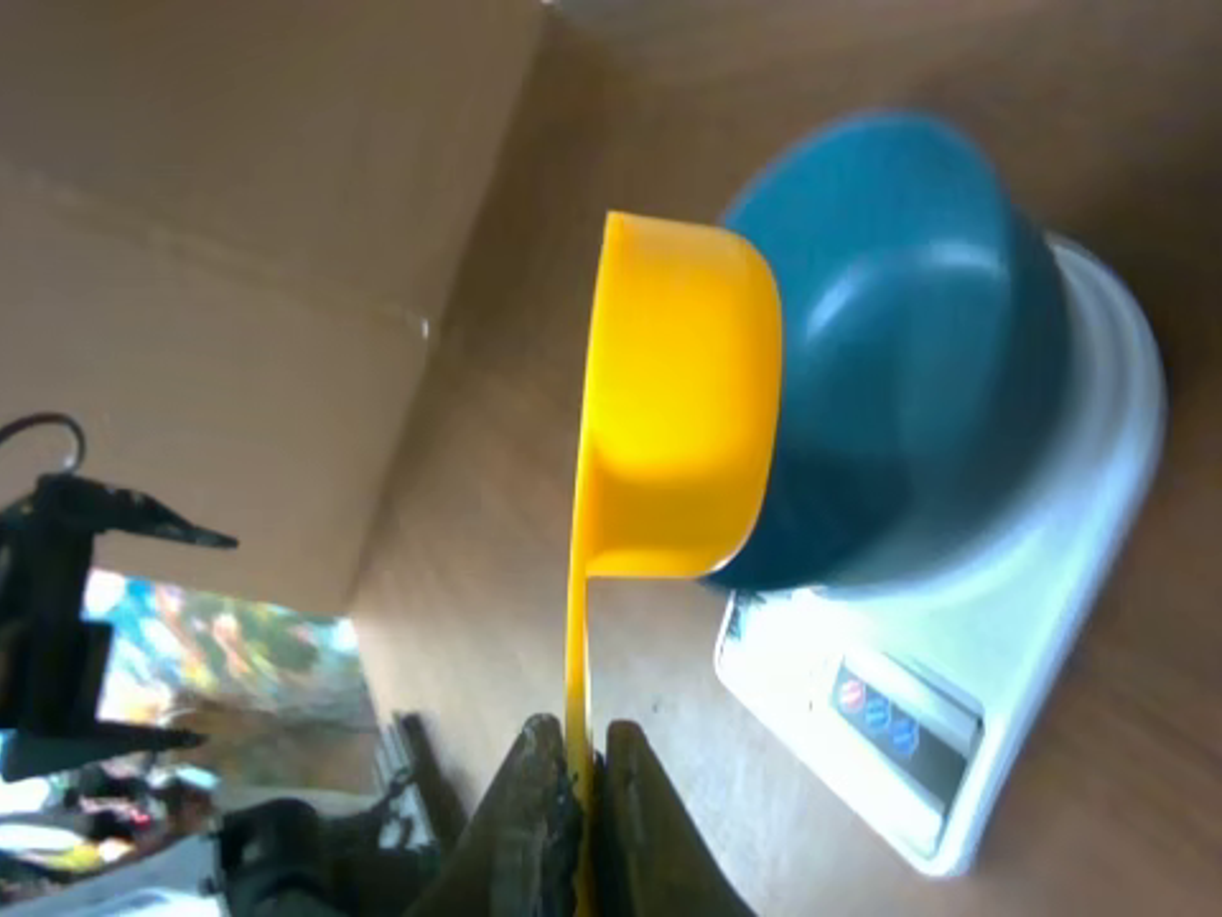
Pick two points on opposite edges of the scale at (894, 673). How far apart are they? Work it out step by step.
Physical size ≈ 19.2 cm
Edge pixels: (815, 771), (1163, 381)
Size in the image = √((1163 − 815)² + (771 − 381)²) = 523 px
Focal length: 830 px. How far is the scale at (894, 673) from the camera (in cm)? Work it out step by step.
Depth = focal length × physical size / size in the image = 830 × 19.2 / 523 = 30.5 cm
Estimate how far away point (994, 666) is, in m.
0.274
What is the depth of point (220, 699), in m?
2.752
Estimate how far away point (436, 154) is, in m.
0.980
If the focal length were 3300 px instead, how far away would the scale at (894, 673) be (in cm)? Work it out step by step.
Depth = focal length × physical size / size in the image = 3300 × 19.2 / 523 = 121.1 cm
